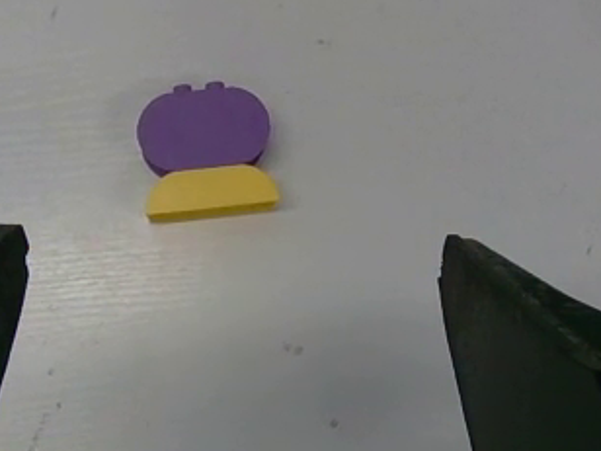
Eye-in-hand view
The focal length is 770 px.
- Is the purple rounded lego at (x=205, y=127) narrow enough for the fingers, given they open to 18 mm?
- Nope.
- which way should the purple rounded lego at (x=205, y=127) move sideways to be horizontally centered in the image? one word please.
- Right.
